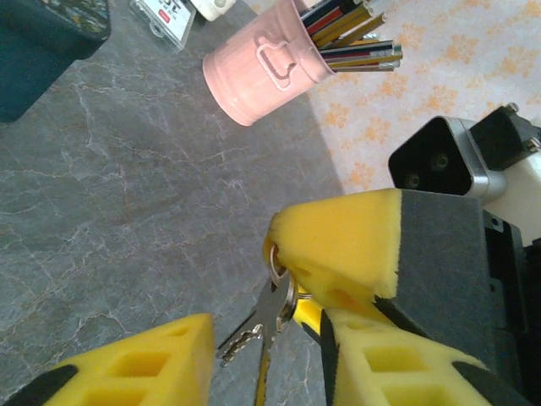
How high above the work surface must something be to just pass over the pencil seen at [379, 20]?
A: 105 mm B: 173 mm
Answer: B
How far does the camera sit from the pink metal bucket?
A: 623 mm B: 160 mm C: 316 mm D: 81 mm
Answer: C
